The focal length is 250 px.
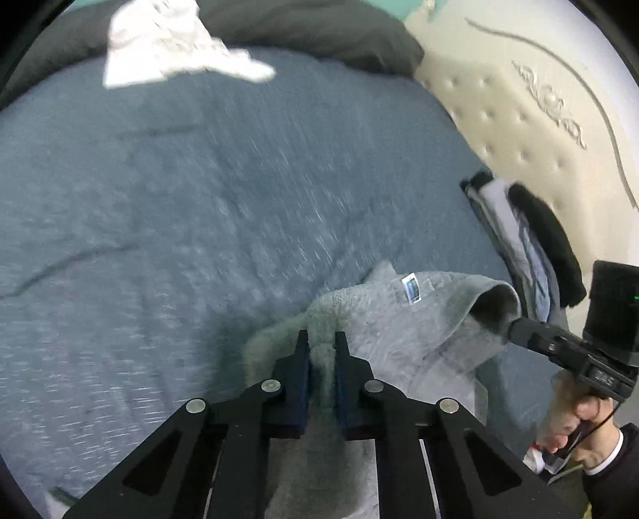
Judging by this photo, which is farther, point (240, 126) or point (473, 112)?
point (473, 112)

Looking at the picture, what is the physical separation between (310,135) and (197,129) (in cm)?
17.4

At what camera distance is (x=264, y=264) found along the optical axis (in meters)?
0.23

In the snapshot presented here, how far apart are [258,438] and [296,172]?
299 mm

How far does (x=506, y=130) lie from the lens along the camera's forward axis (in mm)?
547

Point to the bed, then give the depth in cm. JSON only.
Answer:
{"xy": [199, 199], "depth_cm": 22.6}

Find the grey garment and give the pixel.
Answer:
(399, 319)

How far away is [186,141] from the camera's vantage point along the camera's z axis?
24.9 cm

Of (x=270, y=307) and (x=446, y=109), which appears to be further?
(x=446, y=109)

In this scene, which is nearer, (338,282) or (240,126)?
(338,282)

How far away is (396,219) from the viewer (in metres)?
0.34

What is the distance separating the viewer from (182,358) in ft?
0.54

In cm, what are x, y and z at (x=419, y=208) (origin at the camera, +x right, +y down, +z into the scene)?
(16.6, -10.5, 38.0)

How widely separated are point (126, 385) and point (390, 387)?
191 mm

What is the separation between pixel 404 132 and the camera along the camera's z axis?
0.50 meters

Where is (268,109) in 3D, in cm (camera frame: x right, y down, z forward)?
(-8.6, -26.9, 34.0)

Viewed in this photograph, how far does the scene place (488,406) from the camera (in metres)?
0.26

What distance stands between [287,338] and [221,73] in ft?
1.70

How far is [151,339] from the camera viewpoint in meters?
0.16
